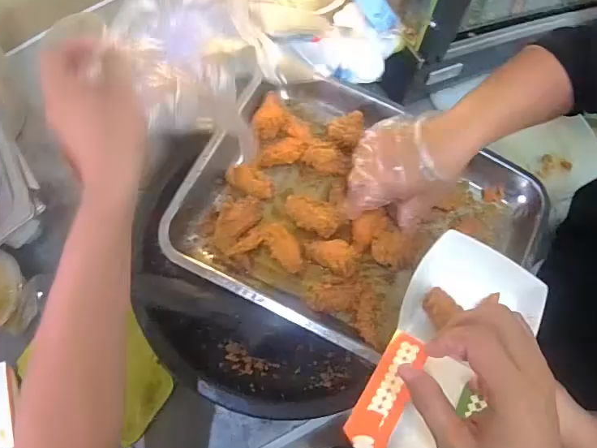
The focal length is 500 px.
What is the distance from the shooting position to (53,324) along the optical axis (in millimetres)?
316

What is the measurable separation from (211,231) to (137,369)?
18.5 cm

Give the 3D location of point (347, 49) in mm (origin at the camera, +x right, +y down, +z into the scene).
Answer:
(61, -226, 615)

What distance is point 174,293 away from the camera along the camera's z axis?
51.7cm

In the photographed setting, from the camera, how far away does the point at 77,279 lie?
32.4 cm

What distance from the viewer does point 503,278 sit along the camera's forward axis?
457 millimetres

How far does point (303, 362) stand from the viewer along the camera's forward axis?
548 millimetres

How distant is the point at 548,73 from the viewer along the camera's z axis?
1.562ft

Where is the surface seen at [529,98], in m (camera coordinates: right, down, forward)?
(0.237, -0.139, 0.474)

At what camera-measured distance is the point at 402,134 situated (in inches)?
19.41

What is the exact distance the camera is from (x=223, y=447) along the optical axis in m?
0.559

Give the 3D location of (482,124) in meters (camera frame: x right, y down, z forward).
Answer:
(0.182, -0.104, 0.471)

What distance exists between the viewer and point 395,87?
707mm
